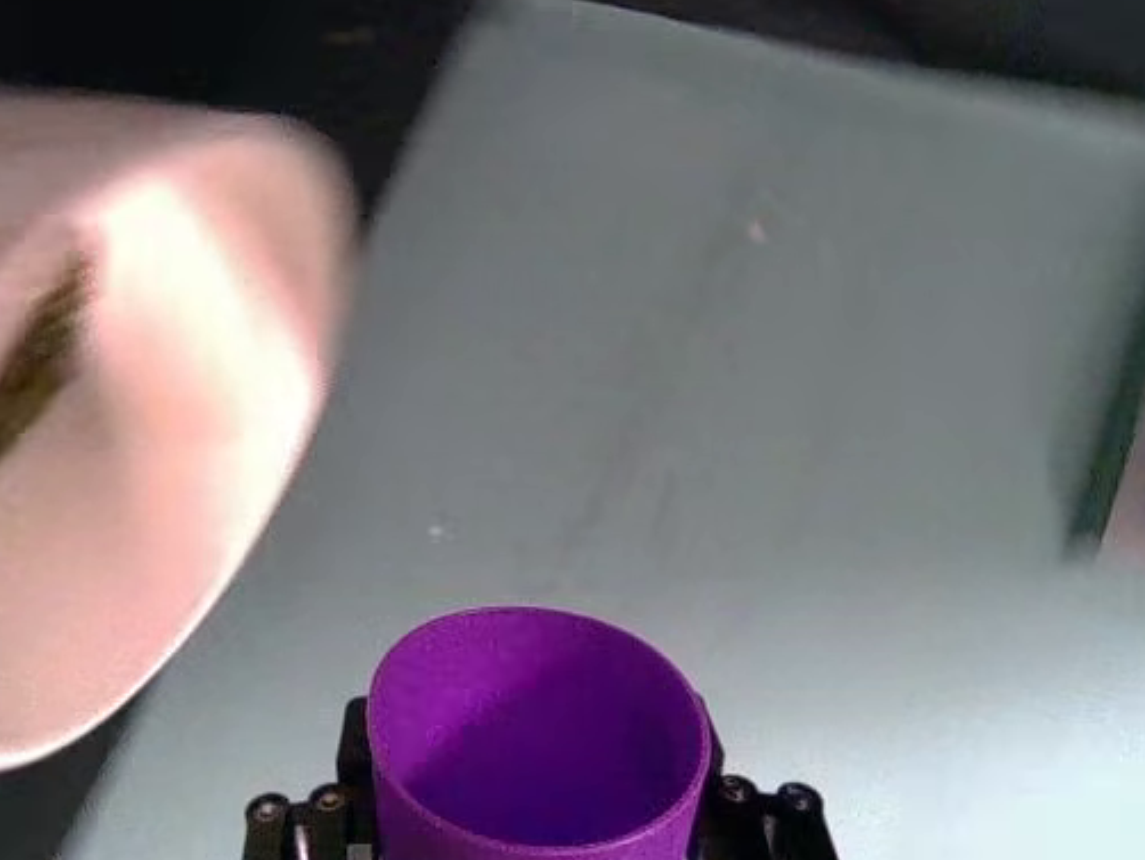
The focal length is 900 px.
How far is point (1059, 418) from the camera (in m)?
0.682
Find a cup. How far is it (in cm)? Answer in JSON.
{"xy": [532, 751], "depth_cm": 16.1}
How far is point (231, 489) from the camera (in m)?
0.240
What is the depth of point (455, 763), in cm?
16.1
